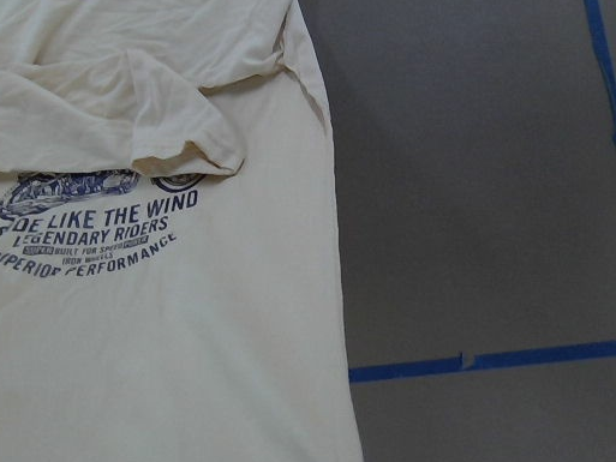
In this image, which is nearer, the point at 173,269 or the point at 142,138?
the point at 173,269

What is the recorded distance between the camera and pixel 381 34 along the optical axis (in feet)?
1.392

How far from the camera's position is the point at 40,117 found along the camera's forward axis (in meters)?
0.439

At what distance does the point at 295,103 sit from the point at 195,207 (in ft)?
0.357

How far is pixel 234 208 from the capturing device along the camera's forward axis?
1.302 ft

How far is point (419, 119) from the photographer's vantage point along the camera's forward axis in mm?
410

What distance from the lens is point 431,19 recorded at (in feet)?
1.375

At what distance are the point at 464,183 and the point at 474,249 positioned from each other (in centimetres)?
4.8

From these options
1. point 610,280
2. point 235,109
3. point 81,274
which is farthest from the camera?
point 235,109

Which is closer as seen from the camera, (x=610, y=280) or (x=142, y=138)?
(x=610, y=280)

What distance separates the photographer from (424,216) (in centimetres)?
40.0

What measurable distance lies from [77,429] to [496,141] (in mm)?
345

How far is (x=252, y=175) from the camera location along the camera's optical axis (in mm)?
405

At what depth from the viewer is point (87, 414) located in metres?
0.359

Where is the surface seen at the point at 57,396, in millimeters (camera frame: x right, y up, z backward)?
(-166, -110, -368)

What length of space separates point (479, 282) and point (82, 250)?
28.7cm

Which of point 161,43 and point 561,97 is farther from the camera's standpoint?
point 161,43

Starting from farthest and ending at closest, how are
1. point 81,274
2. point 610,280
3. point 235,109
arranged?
1. point 235,109
2. point 81,274
3. point 610,280

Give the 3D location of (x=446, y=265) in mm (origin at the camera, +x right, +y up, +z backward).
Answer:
(98, -25, -392)

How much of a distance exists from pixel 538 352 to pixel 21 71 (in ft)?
1.476

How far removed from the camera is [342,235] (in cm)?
40.7

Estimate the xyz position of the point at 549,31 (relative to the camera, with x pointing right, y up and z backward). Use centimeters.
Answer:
(17.5, 14.5, -40.2)

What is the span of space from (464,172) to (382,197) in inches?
2.40
